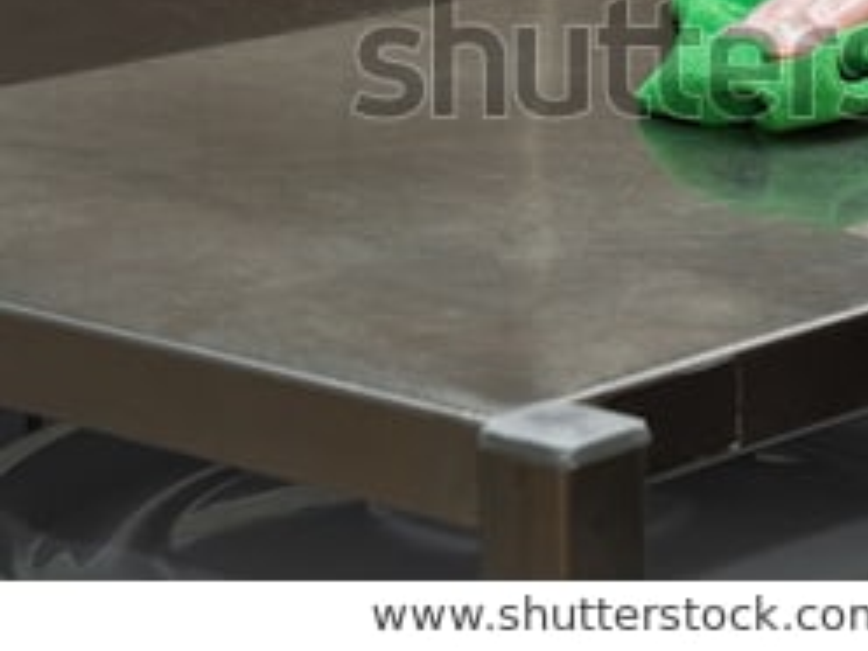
Along the camera's viewing axis, the spot at pixel 813,82 is 1.48 m out.
The estimated distance from the metal table leg seen at 561,491 to the spot at pixel 813,82 is 0.29 m.
The scene depth at the metal table leg seen at 561,491 is 1.22 m.
The camera is separated from the spot at pixel 831,71 by 1.49 m.
The distance between the lens and the spot at pixel 99,253 is 1.37 m.
The estimated depth of the spot at pixel 785,309 from the camera is 1.32 m.
